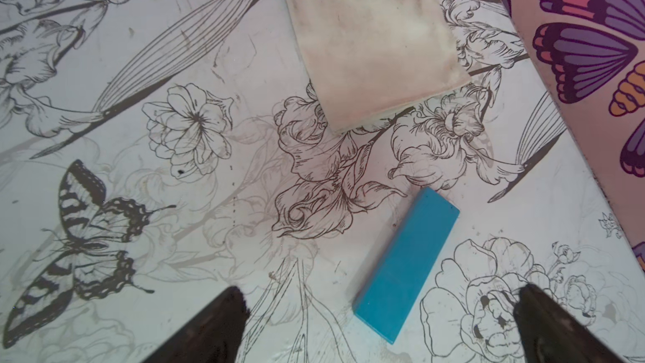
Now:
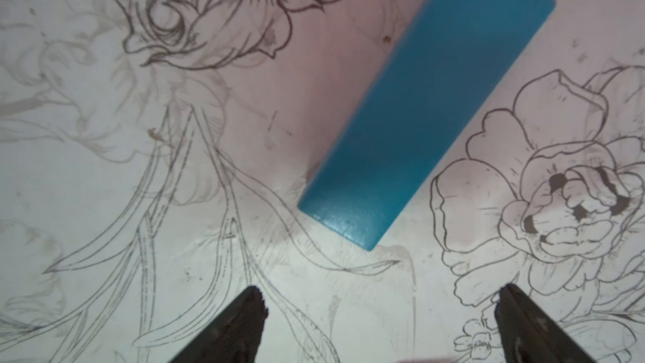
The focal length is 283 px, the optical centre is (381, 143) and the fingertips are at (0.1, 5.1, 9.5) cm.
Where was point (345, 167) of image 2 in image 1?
[378, 287]
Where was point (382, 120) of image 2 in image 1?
[398, 260]
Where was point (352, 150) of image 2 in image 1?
[384, 276]
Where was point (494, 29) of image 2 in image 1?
[439, 221]
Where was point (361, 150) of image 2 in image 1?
[389, 276]
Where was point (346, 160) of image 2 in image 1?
[381, 282]
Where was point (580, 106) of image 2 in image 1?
[484, 257]
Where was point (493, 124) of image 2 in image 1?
[446, 267]
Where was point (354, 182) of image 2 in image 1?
[383, 296]
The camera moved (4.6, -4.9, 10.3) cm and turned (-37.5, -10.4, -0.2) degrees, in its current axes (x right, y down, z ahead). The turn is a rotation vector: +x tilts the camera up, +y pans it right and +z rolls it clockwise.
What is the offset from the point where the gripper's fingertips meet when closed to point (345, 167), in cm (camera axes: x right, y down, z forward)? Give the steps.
Match in image 1: (378, 287)
Lens distortion: small
Corrected for the turn = (378, 287) rotated by (37.5, 10.4, 0.2) degrees = (429, 91)
Shift in x = 429 - 345 = 84 px
Pixels from centre = 429 - 381 = 48 px
Depth = (focal length × move right - pixels from centre × move ahead) / shift = (283 × 4.6 - 48 × 10.3) / 84 = (1301.8 - 494.4) / 84 = 807.4 / 84 = 9.6 cm
Right of the camera = (x - centre x) × depth / focal length = (345 - 381) × 9.6 / 283 = -1.2 cm
Down from the camera = (y - centre y) × depth / focal length = (167 - 143) × 9.6 / 283 = 0.8 cm
From the fingertips = (right, down, depth) - fingertips = (-1.2, 0.8, 9.6) - (0.1, 5.1, 9.5) = (-1.3, -4.3, 0.1) cm
Would closing now pinch that exact spot? no
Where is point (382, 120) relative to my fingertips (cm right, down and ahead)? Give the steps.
Match in image 1: (398, 260)
Lens distortion: small
Corrected for the turn = (398, 260) rotated by (37.5, 10.4, 0.2) degrees = (451, 67)
Shift in x = 451 - 382 = 69 px
Pixels from centre = 451 - 381 = 70 px
Depth = (focal length × move right - pixels from centre × move ahead) / shift = (283 × 4.6 - 70 × 10.3) / 69 = (1301.8 - 721) / 69 = 580.8 / 69 = 8.4 cm
Right of the camera = (x - centre x) × depth / focal length = (382 - 381) × 8.4 / 283 = 0.0 cm
Down from the camera = (y - centre y) × depth / focal length = (120 - 143) × 8.4 / 283 = -0.7 cm
From the fingertips = (right, down, depth) - fingertips = (0.0, -0.7, 8.4) - (0.1, 5.1, 9.5) = (-0.1, -5.8, -1.1) cm
Would closing now pinch that exact spot? no
